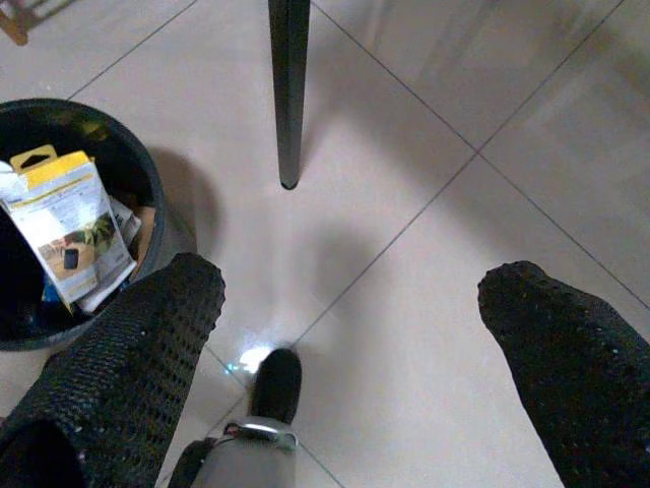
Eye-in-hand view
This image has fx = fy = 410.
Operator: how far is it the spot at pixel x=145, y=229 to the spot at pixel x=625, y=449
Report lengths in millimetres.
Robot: about 648 mm
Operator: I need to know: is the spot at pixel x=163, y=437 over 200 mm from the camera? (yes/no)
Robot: no
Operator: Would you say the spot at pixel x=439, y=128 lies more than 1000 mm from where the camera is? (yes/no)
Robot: no
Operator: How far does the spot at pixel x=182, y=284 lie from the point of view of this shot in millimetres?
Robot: about 84 mm
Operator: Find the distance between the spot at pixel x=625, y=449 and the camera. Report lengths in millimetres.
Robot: about 62 mm
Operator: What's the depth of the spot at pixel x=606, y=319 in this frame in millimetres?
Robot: about 71 mm
